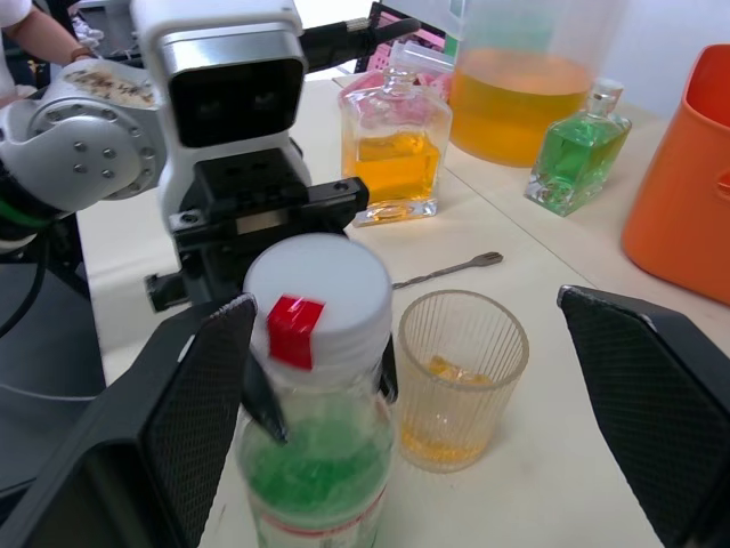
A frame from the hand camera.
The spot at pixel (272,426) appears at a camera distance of 5.2 inches.
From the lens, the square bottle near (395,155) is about 16.3 inches away.
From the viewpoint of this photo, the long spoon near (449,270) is 15.9 inches away.
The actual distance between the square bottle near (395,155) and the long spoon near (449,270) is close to 4.6 inches.
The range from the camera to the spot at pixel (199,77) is 4.8 inches.
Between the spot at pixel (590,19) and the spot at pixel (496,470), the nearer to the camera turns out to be the spot at pixel (496,470).
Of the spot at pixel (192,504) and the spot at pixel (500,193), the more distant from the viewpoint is the spot at pixel (500,193).
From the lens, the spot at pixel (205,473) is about 2.8 inches away.
